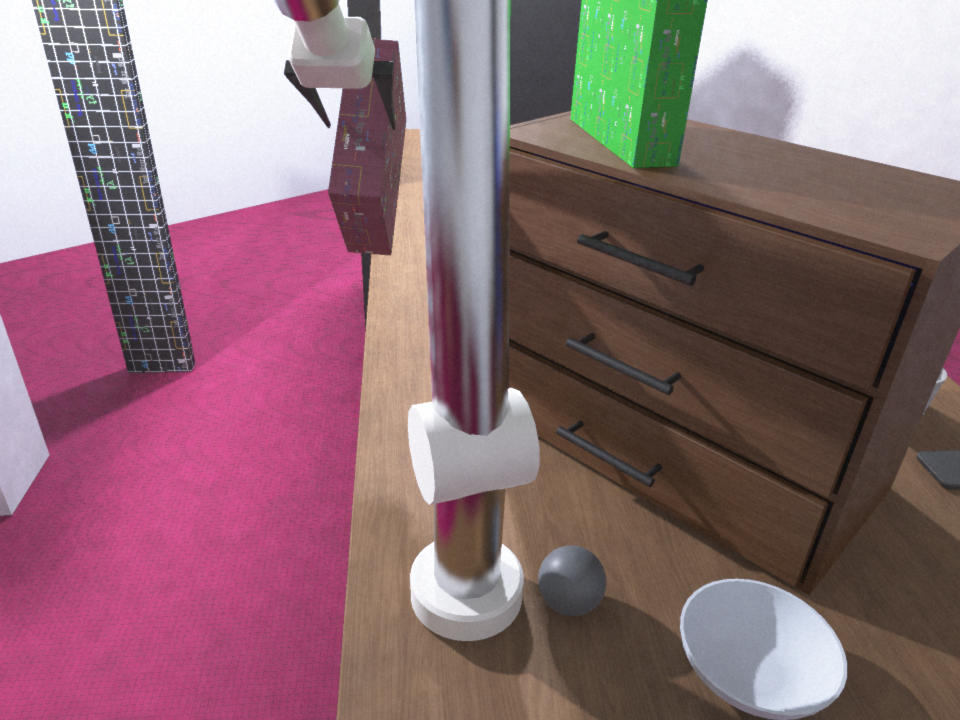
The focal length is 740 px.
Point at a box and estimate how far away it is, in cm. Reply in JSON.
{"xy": [369, 161], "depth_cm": 85.2}
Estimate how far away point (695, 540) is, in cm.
82.4
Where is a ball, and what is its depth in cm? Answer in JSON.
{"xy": [572, 580], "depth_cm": 69.5}
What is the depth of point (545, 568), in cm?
71.5
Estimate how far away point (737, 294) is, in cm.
68.4
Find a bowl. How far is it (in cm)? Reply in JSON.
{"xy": [762, 649], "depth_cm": 70.0}
